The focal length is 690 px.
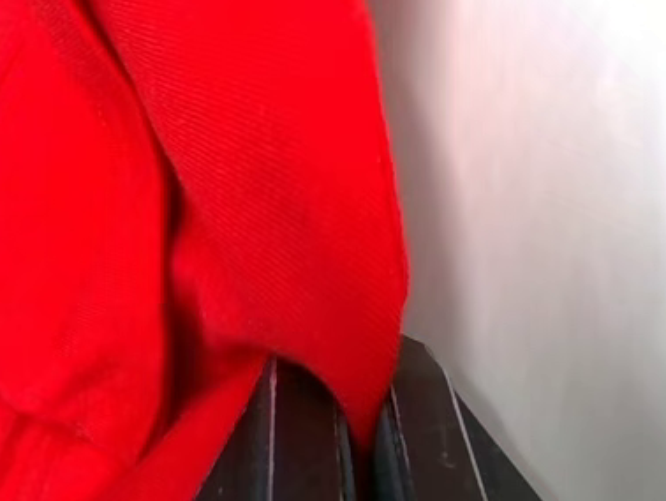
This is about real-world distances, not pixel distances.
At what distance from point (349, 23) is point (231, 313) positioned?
0.04 meters

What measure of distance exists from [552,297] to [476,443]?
2.7 centimetres

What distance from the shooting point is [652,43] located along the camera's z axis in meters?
0.08

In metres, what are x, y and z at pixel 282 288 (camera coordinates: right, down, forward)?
(-0.006, 0.004, 0.078)

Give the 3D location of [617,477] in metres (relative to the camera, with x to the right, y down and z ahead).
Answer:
(0.033, 0.026, 0.081)

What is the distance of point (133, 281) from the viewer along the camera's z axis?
108 mm

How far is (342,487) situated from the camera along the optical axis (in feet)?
0.21

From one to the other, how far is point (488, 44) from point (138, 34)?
4.7 cm

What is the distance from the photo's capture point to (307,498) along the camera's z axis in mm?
61

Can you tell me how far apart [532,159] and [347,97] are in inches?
1.02

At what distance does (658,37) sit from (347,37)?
0.121 ft

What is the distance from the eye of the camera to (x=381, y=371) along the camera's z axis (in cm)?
7.4

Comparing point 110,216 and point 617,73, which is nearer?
point 617,73

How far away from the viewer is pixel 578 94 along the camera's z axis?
0.09 metres

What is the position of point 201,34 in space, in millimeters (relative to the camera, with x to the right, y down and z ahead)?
(-16, -27, 86)

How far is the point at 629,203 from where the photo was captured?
0.274 ft

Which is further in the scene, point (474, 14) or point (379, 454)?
point (474, 14)

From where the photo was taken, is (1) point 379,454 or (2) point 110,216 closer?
(1) point 379,454

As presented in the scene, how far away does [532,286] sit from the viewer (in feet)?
0.29

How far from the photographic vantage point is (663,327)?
0.08 m
